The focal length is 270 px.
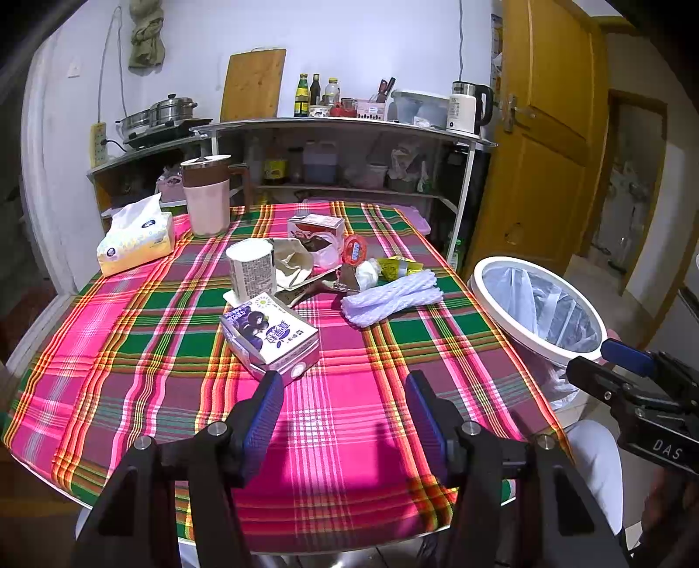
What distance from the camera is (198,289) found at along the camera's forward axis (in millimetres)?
294

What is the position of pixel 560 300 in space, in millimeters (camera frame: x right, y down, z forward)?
(386, -9, 372)

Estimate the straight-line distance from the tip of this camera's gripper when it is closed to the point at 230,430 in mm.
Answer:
68

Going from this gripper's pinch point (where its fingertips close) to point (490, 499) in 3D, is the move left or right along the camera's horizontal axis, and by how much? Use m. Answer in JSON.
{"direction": "right", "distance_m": 0.035}

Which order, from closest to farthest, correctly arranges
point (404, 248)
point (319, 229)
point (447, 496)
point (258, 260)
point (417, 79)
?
point (447, 496) → point (258, 260) → point (319, 229) → point (404, 248) → point (417, 79)

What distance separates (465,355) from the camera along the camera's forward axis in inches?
9.37

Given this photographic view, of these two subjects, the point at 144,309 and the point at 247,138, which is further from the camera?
the point at 247,138

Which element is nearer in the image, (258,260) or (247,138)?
(258,260)

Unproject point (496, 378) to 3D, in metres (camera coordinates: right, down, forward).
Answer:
(0.139, 0.067, 0.214)

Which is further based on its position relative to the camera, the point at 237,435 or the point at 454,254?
the point at 454,254

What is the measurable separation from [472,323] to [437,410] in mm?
218

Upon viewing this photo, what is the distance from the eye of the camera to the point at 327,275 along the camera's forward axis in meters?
0.290

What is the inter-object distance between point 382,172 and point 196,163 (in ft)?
3.367

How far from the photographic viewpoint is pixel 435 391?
0.667ft

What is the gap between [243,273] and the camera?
0.245m

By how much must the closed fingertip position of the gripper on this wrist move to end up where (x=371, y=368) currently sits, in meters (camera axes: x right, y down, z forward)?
(0.021, 0.018, 0.091)

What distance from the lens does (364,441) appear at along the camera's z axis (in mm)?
167

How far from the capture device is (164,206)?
3.013 ft

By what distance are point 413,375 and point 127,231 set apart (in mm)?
447

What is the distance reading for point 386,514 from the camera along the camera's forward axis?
125 mm

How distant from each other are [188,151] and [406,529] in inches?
49.37

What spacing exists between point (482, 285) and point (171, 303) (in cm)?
39.1

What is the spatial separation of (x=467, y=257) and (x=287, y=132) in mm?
1072

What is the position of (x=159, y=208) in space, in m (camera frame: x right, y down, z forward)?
(-0.311, -0.162, 0.345)

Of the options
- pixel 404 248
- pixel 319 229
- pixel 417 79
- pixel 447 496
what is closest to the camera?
pixel 447 496

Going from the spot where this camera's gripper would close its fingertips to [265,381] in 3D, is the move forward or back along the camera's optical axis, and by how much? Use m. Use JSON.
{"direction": "back", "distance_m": 0.023}

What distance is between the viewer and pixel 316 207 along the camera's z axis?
526 millimetres
